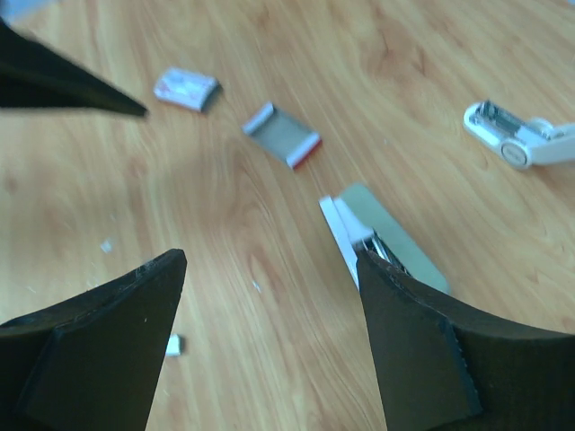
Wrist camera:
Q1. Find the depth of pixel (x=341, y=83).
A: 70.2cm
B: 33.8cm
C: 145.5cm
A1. B

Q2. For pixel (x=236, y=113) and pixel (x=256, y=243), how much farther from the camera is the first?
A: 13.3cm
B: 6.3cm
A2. B

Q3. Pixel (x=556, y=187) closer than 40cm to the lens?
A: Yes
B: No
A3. A

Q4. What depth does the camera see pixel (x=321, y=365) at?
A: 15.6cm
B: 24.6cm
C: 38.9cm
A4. B

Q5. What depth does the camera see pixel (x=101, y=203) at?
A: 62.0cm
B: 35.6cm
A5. B

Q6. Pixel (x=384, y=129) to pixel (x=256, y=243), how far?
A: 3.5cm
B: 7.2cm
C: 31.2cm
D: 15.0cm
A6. D

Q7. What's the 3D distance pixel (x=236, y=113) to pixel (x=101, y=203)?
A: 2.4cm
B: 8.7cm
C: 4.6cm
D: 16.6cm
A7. D

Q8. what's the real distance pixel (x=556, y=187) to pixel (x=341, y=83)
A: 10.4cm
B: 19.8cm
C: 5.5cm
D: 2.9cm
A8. B

